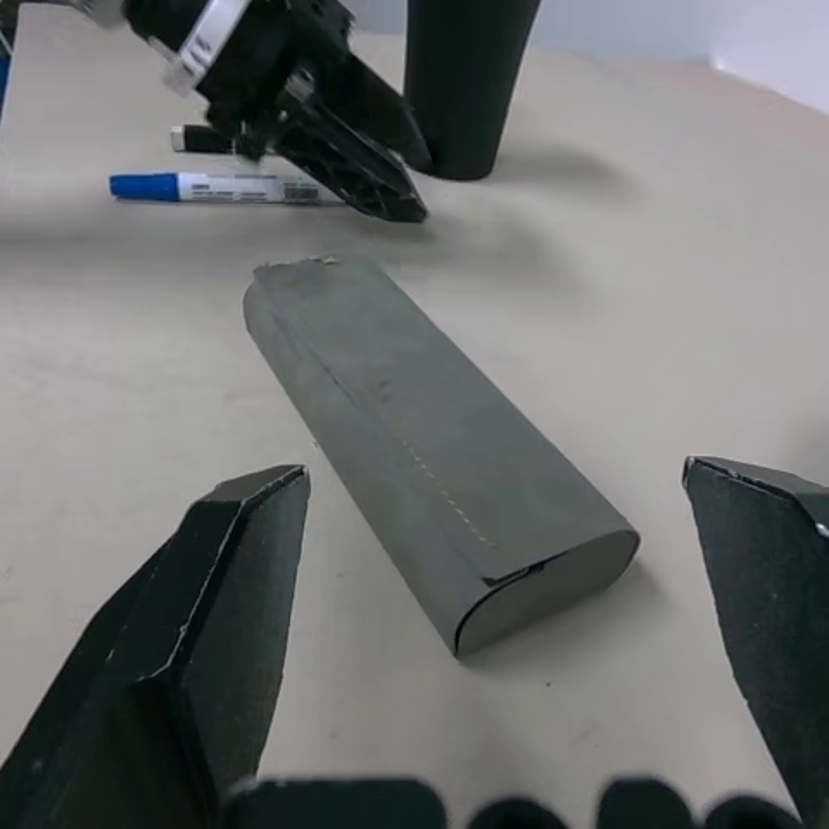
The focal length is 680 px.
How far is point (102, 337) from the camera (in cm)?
23.6
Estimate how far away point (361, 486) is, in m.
0.19
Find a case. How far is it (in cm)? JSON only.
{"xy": [429, 441], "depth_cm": 18.2}
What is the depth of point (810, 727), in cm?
7.0
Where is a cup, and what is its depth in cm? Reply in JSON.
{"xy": [467, 76], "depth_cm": 34.9}
